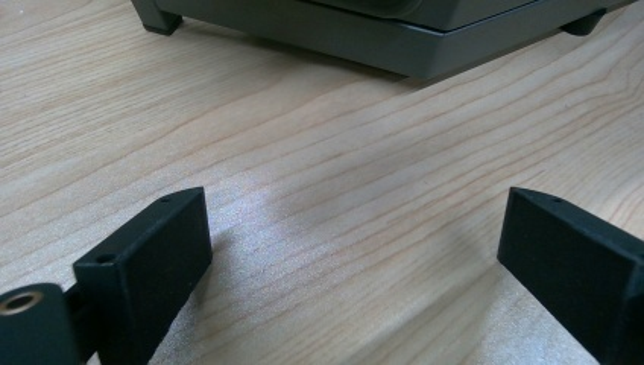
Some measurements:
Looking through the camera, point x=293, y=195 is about 15.3cm away.
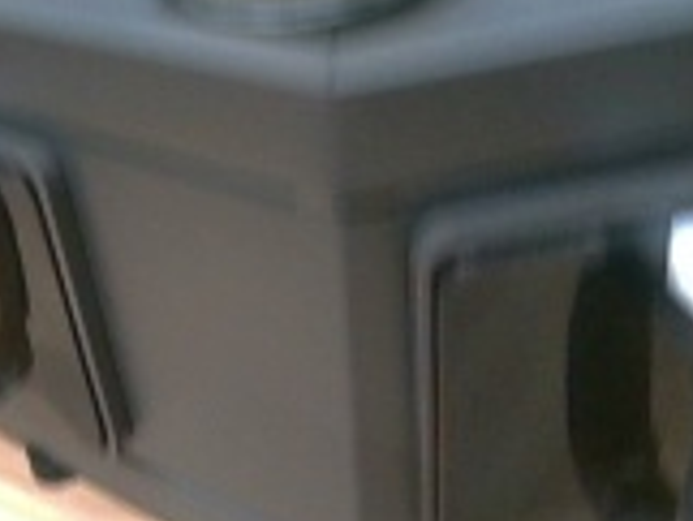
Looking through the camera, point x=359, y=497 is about 17.9cm away.
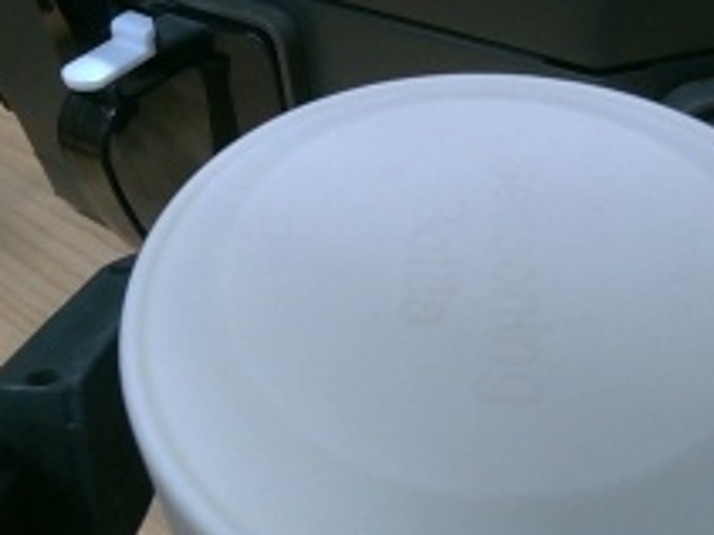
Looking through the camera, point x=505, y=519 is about 5.6cm away.
